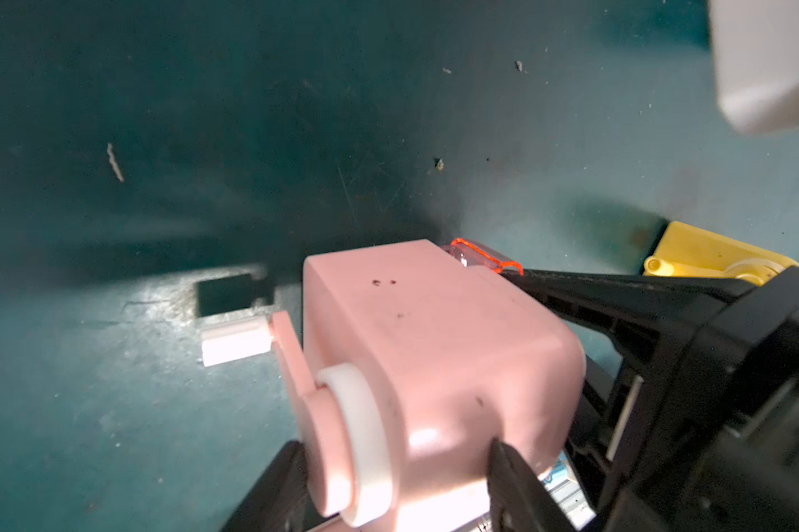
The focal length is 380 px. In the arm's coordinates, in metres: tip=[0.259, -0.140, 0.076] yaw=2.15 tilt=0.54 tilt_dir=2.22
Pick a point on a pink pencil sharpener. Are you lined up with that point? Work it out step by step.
Pink pencil sharpener: pixel (424, 345)
Where the gripper would land: (400, 468)
Offset right in the picture: about 0.011 m
Offset up in the picture: about 0.029 m
Picture right, in the arm's axes = (cos(yaw), sin(yaw)) = (cos(2.15), sin(2.15)) = (-0.547, 0.837)
Picture up, in the arm's axes = (-sin(yaw), cos(yaw)) = (-0.837, -0.547)
Move = offset right * picture right + offset up * picture up = 0.011 * (-0.547, 0.837) + 0.029 * (-0.837, -0.547) = (-0.030, -0.007) m
New position = tip + move = (0.259, -0.140) + (-0.030, -0.007) = (0.229, -0.147) m
Length of the move = sqrt((-0.030)^2 + (-0.007)^2) = 0.031 m
Lined up (within 0.02 m)? 0.031 >= 0.02, so no
